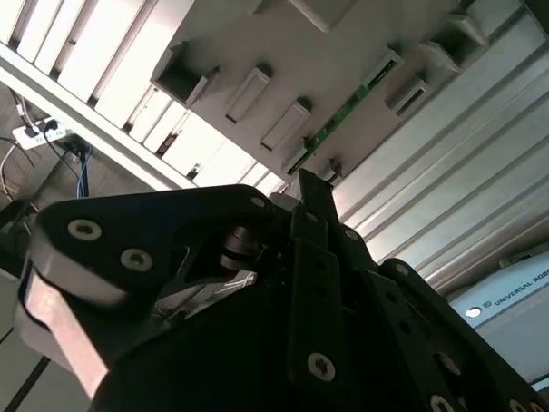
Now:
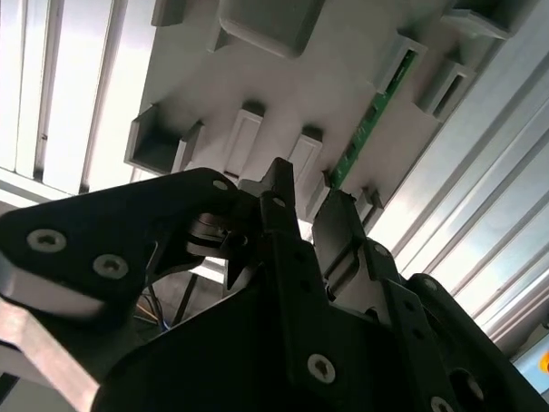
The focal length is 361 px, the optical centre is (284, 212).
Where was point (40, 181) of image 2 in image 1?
[55, 79]
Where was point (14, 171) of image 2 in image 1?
[32, 62]
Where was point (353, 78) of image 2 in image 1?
[346, 69]
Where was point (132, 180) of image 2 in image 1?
[140, 102]
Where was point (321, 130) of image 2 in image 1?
[311, 103]
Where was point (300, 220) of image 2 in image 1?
[274, 174]
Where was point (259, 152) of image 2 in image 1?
[258, 107]
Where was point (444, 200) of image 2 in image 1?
[388, 186]
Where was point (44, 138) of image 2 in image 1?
[72, 43]
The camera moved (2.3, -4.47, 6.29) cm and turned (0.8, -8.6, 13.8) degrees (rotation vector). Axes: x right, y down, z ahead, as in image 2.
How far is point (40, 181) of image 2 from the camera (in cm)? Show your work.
Same point in image 1: (55, 79)
Lens distortion: small
Without the rotation = (55, 79) rotated by (-0.8, 8.6, -13.8) degrees = (104, 142)
Disparity in x = 104 - 40 = 64 px
Pixels from centre = 104 - 284 = -180 px
Depth = (focal length · move right - pixels from centre · move ahead) / disparity = (361 · 2.3 - (-180) · 6.29) / 64 = (830.3 - (-1132.2)) / 64 = 1962.5 / 64 = 30.7 cm
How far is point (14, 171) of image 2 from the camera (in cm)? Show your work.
Same point in image 1: (32, 62)
Lens distortion: small
Without the rotation = (32, 62) rotated by (-0.8, 8.6, -13.8) degrees = (82, 133)
Disparity in x = 82 - 14 = 68 px
Pixels from centre = 82 - 284 = -202 px
Depth = (focal length · move right - pixels from centre · move ahead) / disparity = (361 · 2.3 - (-202) · 6.29) / 68 = (830.3 - (-1270.58)) / 68 = 2100.88 / 68 = 30.9 cm
